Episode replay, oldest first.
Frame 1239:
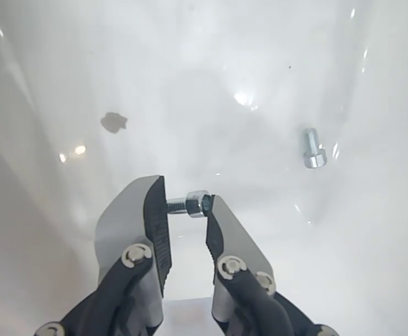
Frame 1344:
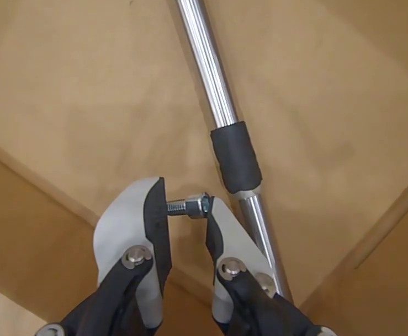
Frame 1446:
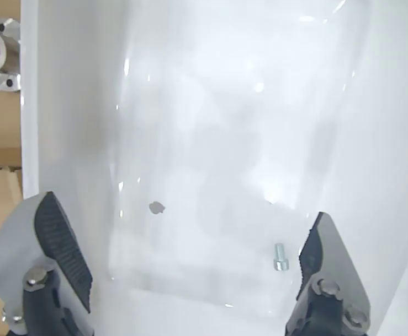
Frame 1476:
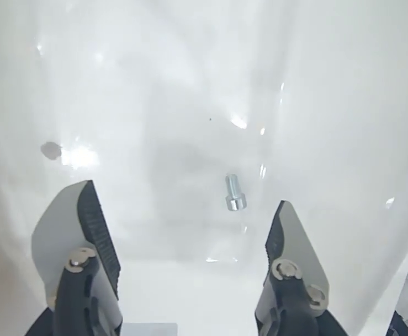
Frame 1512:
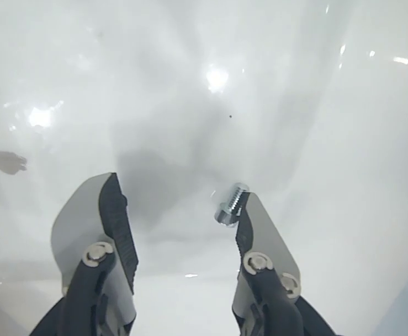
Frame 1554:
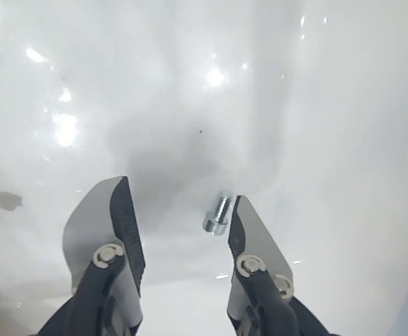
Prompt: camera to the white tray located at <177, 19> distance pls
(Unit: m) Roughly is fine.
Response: Its depth is about 0.10 meters.

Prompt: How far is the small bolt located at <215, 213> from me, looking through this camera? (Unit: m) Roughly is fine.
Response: Estimated at 0.15 meters.

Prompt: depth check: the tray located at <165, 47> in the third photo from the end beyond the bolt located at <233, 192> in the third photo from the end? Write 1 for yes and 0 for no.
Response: 0

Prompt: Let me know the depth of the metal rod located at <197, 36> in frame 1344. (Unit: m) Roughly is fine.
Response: It's about 0.13 meters away.

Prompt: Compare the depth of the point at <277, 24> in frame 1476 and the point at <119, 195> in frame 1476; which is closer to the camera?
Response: Should be the point at <277, 24> in frame 1476.

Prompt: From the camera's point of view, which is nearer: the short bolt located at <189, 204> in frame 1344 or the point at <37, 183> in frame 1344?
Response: The short bolt located at <189, 204> in frame 1344 is closer.

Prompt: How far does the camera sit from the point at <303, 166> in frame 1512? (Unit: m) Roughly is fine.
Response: I'd estimate 0.14 meters.

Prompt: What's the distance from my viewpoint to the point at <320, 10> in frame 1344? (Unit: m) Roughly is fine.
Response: Roughly 0.14 meters from the viewpoint.

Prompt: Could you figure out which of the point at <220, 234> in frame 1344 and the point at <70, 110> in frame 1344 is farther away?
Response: The point at <70, 110> in frame 1344 is the farther one.

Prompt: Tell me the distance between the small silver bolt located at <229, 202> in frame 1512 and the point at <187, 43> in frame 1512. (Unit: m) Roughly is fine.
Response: Straight line: 0.08 meters.

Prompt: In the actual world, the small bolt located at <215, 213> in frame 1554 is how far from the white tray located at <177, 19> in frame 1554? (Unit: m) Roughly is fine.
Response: Around 0.09 meters, point to point.

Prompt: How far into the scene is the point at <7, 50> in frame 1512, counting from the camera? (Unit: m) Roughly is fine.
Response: Its depth is about 0.09 meters.

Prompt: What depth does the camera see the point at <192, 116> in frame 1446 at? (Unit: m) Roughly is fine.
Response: Its depth is about 0.21 meters.

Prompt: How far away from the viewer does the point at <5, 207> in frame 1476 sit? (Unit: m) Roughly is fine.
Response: 0.15 meters or so.

